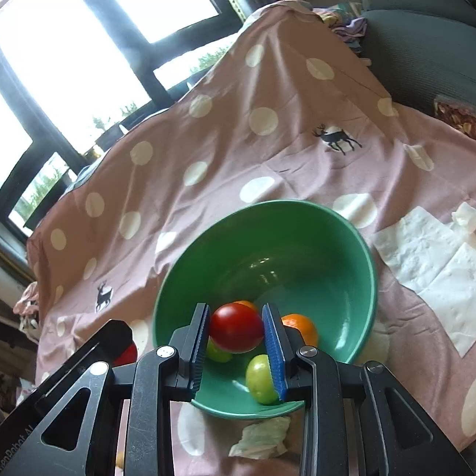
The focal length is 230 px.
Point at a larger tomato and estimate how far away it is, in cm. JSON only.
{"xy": [237, 329], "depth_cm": 10.9}
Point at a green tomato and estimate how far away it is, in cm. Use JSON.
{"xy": [259, 380], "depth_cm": 16.7}
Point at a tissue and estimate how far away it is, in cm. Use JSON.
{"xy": [261, 442], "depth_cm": 13.9}
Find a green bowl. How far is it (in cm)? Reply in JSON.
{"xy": [293, 255], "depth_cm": 24.7}
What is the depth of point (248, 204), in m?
0.371
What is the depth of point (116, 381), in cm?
6.3
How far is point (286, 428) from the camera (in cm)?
14.7
